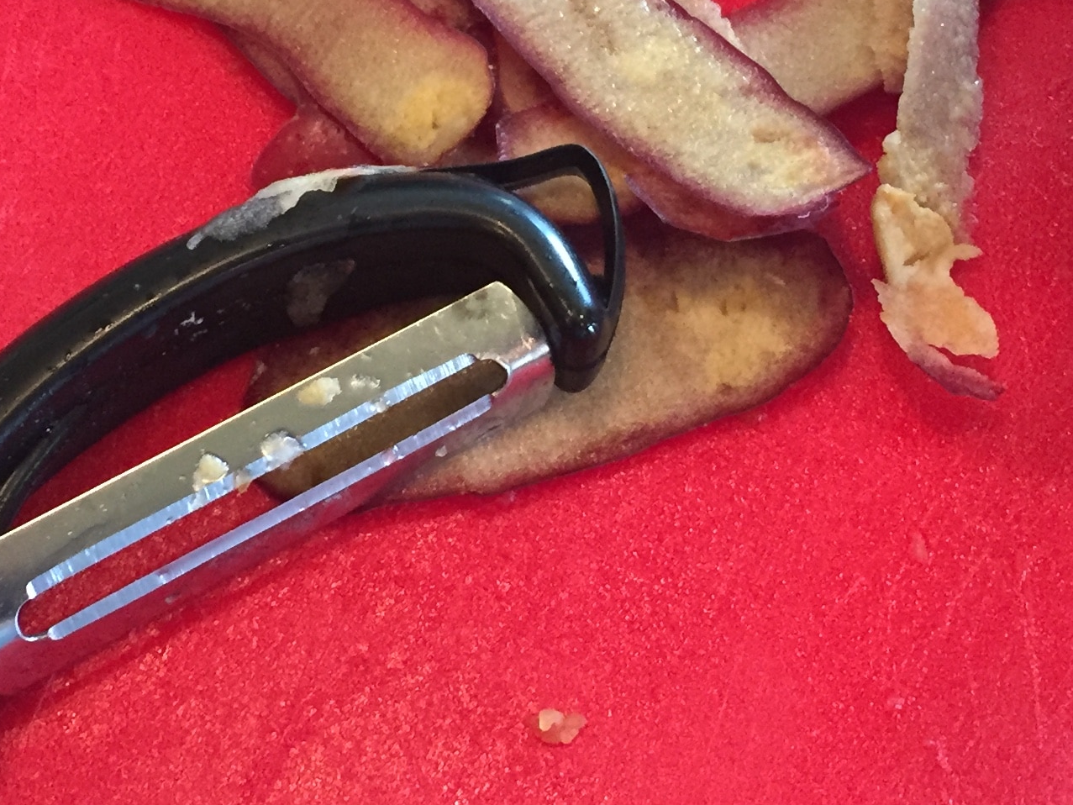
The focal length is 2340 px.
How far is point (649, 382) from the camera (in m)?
0.208
